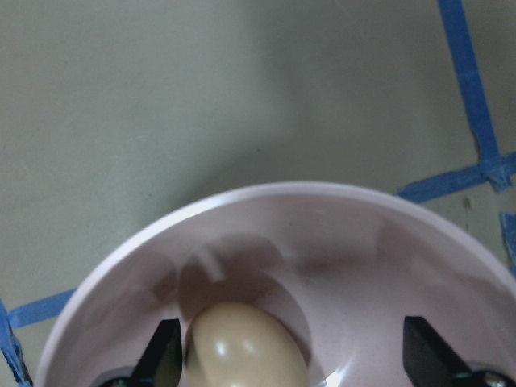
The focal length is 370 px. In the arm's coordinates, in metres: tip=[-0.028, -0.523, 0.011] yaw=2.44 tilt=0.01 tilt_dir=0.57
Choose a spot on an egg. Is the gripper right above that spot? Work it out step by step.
Egg: pixel (247, 346)
Going straight down, the gripper lands at: (289, 328)
Offset right in the image ≈ -0.017 m
Offset up in the image ≈ 0.004 m
Image right, in the arm's axes = (cos(yaw), sin(yaw)) = (cos(2.44), sin(2.44)) = (-0.764, 0.645)
Image up, in the arm's axes = (-sin(yaw), cos(yaw)) = (-0.645, -0.764)
Move = offset right × image right + offset up × image up = -0.017 × (-0.764, 0.645) + 0.004 × (-0.645, -0.764) = (0.010, -0.014) m
Goal = tip + move = (-0.028, -0.523) + (0.010, -0.014) = (-0.018, -0.537) m
Length of the move = √(0.010² + (-0.014)²) = 0.017 m
Lined up (within 0.02 m)? 0.017 < 0.02, so yes
